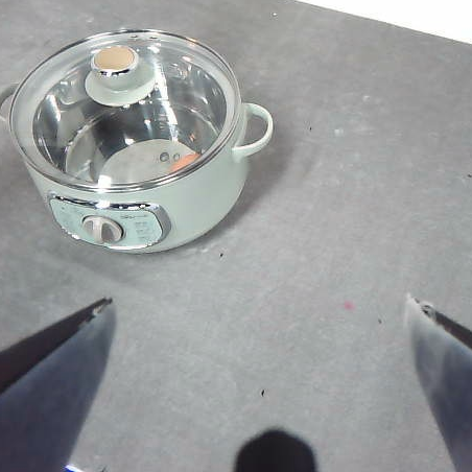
### Seen through the back of a slide of this image, which side holds the pot at (127,124), left or right?
right

### Would the pot at (127,124) have to move rightward in the picture to reach its centre?
yes

